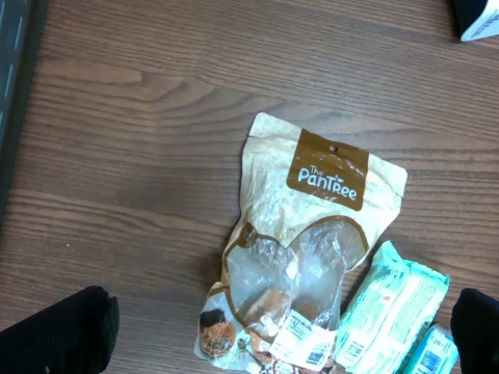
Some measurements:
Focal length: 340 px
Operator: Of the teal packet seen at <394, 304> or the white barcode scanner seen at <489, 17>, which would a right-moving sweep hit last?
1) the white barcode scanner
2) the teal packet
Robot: 1
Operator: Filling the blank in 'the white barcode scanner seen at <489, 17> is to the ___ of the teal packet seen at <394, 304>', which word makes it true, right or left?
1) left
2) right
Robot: 2
